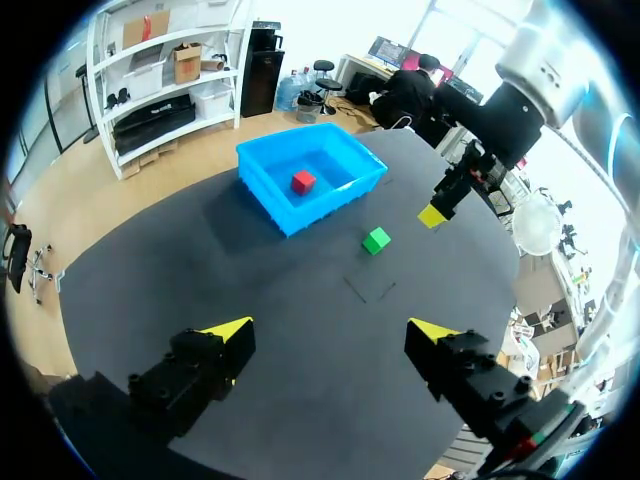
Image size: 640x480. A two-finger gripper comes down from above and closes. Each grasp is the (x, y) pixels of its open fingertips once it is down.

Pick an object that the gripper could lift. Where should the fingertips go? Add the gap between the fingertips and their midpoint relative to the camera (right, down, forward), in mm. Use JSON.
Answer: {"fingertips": [[361, 227], [384, 263]], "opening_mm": 73, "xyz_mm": [73, 1, 351]}

